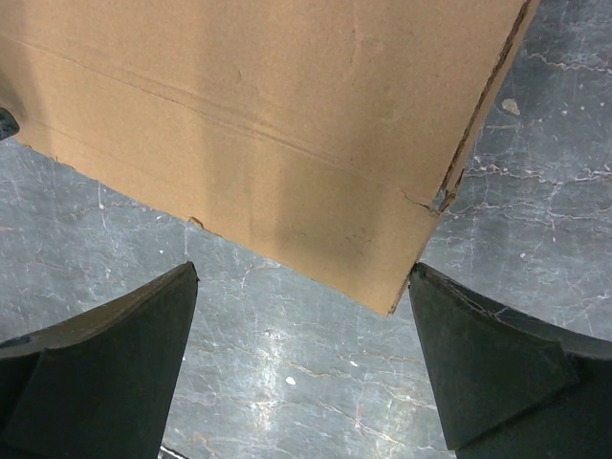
As seen in the photo, which lies farther from the camera: the point at (70, 88) or the point at (607, 356)?
Answer:
the point at (70, 88)
How far away from the viewer does the point at (60, 428) sit (millimetres)?
Answer:
69 millimeters
How much further from the lens than the point at (337, 90) is the point at (15, 295) (millimetres)?
Answer:
248 millimeters
distance from camera to the point at (513, 272) (millimetres)?
Answer:
195 millimeters
Camera-to-point at (322, 54) range (millimetres)?
Answer:
121 millimeters
What's the 3D distance the point at (513, 272) to the point at (70, 88) (millimetres)?
Answer:
237 millimeters
